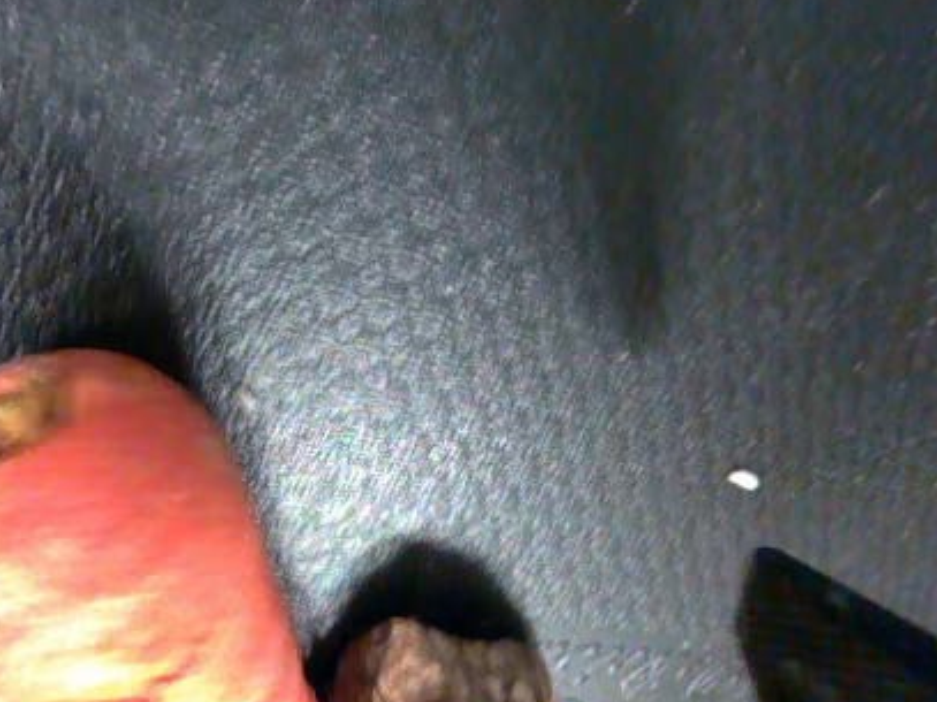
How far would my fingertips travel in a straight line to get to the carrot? About 0.042 m.
